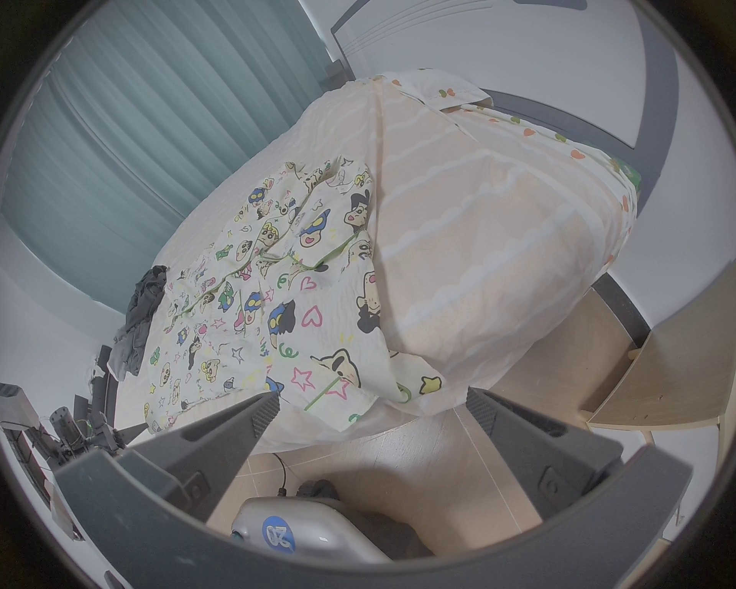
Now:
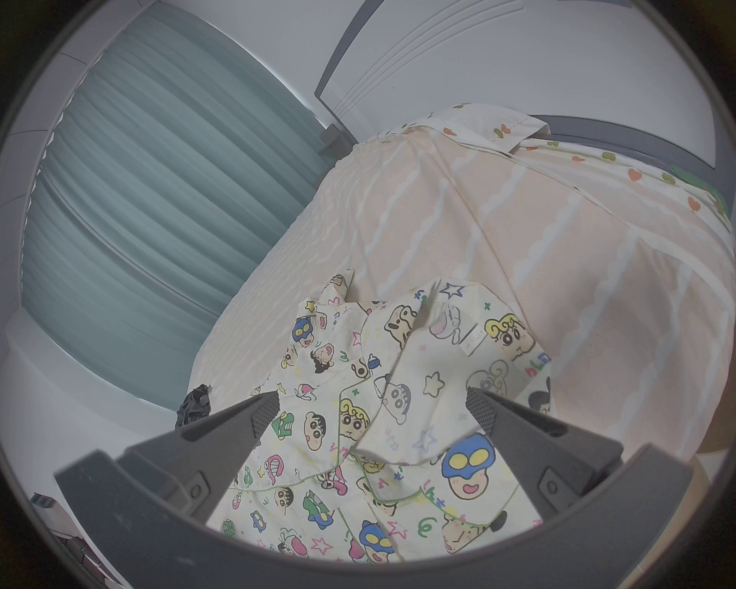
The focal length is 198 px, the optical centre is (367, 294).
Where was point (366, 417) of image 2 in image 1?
[277, 233]
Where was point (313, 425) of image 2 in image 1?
[244, 246]
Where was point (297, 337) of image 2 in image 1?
[251, 200]
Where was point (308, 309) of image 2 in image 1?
[264, 184]
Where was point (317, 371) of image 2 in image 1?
[259, 218]
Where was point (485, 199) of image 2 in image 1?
[392, 124]
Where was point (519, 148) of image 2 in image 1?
[459, 109]
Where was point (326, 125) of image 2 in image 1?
[333, 59]
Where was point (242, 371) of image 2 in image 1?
[202, 242]
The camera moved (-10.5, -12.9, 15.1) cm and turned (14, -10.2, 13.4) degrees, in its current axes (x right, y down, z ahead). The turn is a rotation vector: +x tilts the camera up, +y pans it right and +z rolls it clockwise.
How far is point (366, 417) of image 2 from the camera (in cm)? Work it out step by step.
In image 1: (277, 233)
Lens distortion: too large to triangulate
Depth ≈ 20.1 cm
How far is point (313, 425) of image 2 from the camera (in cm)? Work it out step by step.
In image 1: (244, 246)
Lens distortion: too large to triangulate
Depth ≈ 23.0 cm
